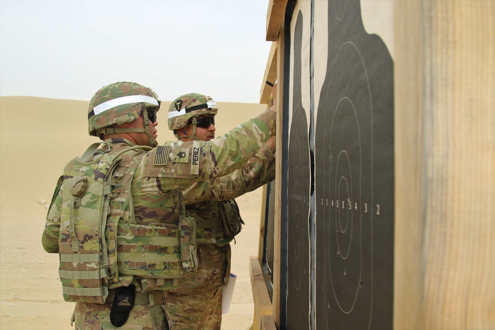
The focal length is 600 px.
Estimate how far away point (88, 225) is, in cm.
216.2
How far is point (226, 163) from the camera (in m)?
2.055
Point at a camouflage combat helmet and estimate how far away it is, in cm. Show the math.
Pixel: (121, 109)
Opposite edges: (87, 117), (160, 100)
Apparent span = √((160 − 87)² + (117 − 100)²) = 75 px
Physical span ≈ 29.7 cm
Distance = focal length × physical span ÷ apparent span = 600 × 29.7 ÷ 75 = 237.6 cm
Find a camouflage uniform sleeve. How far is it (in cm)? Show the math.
Pixel: (204, 156)
Opposite edges: (142, 182), (274, 129)
Apparent span = √((274 − 142)² + (182 − 129)²) = 142 px
Physical span ≈ 49.4 cm
Distance = focal length × physical span ÷ apparent span = 600 × 49.4 ÷ 142 = 208.7 cm
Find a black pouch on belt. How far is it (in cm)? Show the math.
Pixel: (122, 305)
Opposite edges: (115, 326), (129, 285)
Apparent span = √((129 − 115)² + (326 − 285)²) = 43 px
Physical span ≈ 15.9 cm
Distance = focal length × physical span ÷ apparent span = 600 × 15.9 ÷ 43 = 221.9 cm
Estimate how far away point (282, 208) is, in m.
2.015
